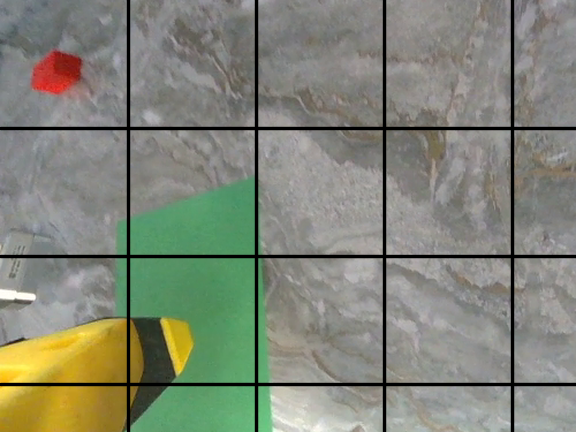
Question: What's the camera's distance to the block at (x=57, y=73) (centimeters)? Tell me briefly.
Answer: 51.7 cm from the camera.

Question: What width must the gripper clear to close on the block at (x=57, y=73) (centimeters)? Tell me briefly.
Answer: It measures about 6.1 cm.

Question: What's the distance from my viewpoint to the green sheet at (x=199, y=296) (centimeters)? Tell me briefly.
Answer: That's 34.4 cm.

